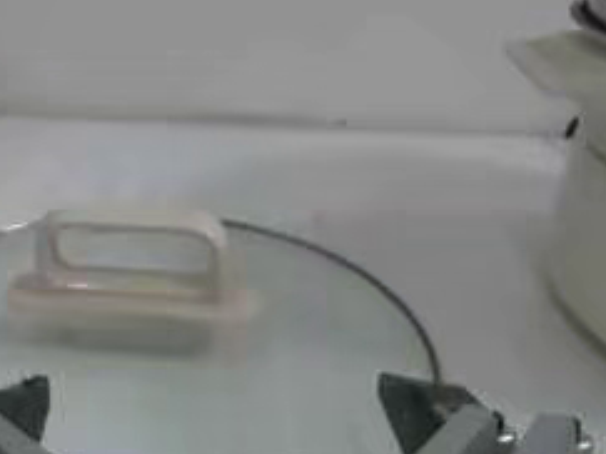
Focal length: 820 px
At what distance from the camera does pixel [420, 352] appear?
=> Maybe 40.4 cm.
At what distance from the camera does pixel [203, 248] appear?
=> Maybe 37.3 cm.
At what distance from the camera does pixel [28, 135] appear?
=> Maybe 65.8 cm.
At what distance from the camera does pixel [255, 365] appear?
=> Maybe 38.1 cm.
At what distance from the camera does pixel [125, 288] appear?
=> Maybe 36.6 cm.
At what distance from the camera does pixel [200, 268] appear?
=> Maybe 38.1 cm.
